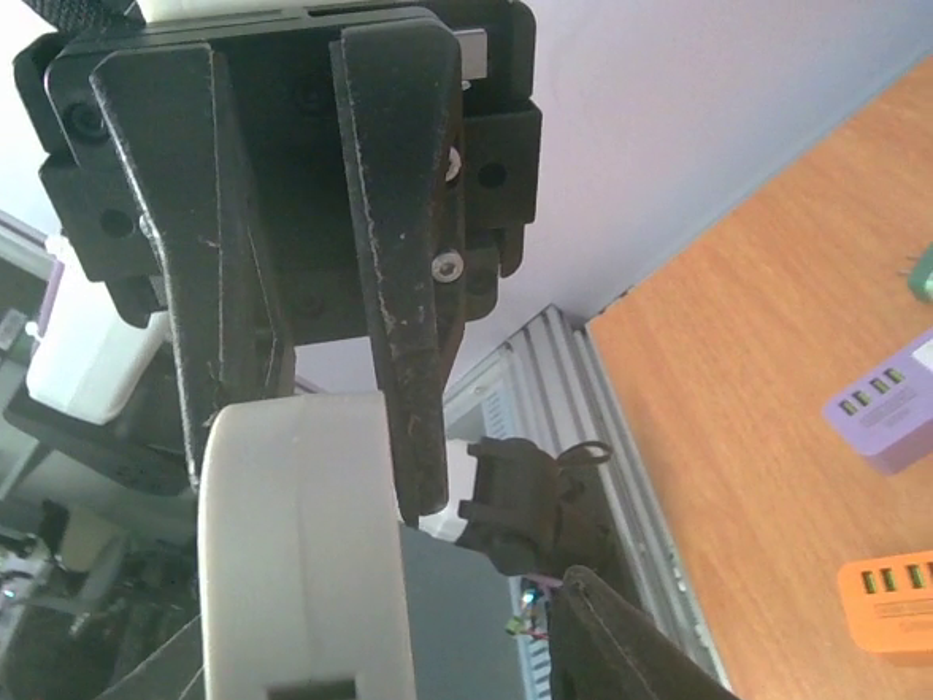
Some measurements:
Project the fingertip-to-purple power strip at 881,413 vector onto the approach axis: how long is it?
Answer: Approximately 10.3 inches.
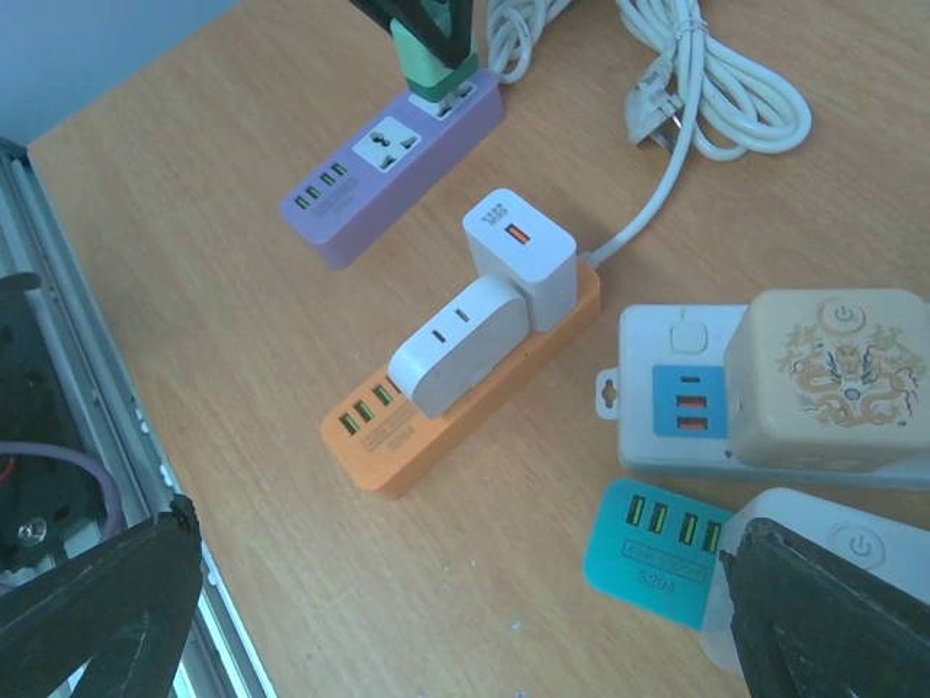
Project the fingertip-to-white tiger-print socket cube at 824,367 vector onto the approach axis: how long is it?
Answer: Approximately 3.9 inches.
